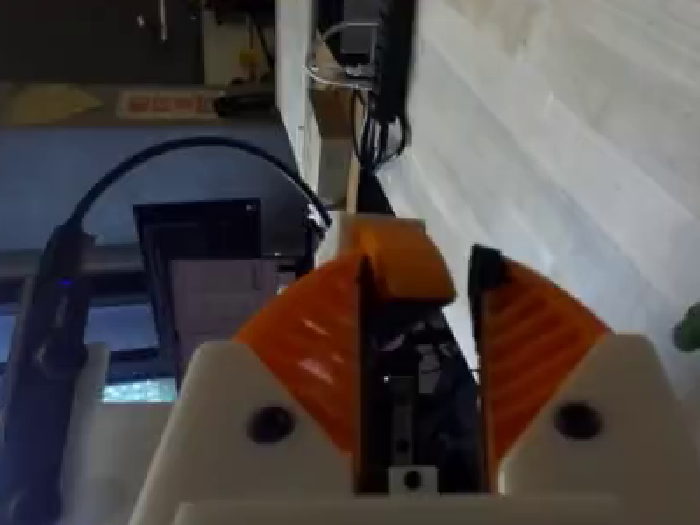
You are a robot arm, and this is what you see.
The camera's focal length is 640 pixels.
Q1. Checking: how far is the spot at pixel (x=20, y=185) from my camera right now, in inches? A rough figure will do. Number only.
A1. 97

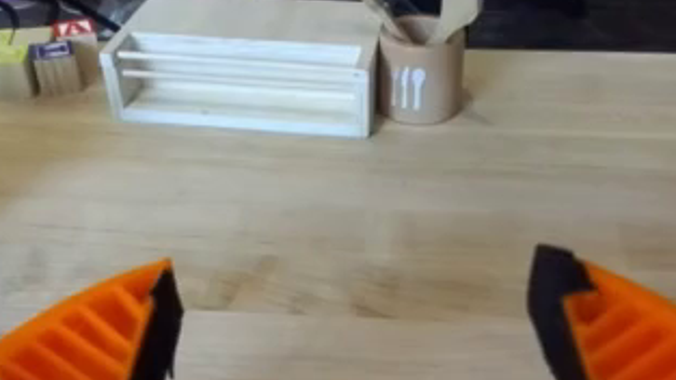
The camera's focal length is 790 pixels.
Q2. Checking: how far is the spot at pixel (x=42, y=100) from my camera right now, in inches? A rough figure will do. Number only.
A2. 23

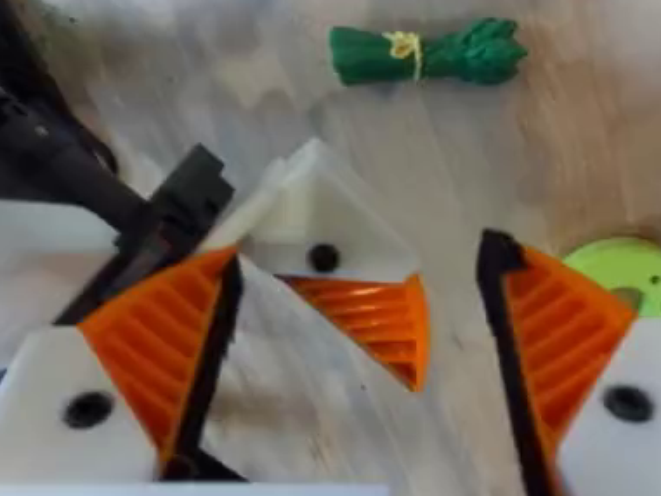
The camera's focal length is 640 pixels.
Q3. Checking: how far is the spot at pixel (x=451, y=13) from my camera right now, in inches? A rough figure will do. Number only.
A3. 14

